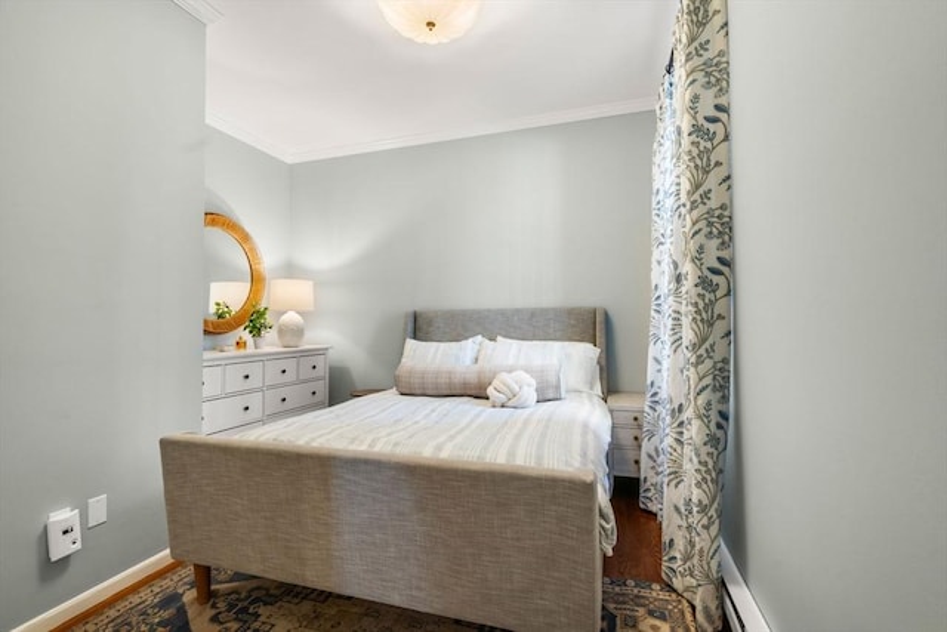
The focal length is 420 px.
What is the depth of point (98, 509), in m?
1.662
